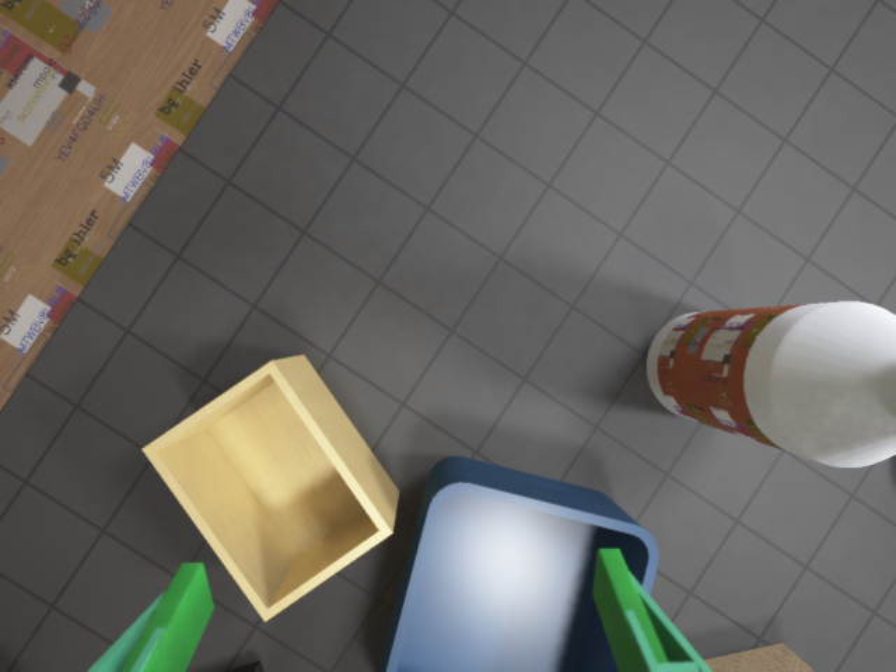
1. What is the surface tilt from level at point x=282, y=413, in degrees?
0
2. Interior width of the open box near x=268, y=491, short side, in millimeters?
64
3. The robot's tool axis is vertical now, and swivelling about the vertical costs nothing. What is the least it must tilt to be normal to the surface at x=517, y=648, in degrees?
0
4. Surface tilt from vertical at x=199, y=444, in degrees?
0
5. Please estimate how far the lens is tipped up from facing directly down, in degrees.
2
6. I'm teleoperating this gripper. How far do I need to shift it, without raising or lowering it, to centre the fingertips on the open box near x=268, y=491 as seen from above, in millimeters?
70
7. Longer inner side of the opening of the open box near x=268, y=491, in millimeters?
90
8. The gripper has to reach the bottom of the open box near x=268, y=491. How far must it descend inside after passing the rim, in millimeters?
61
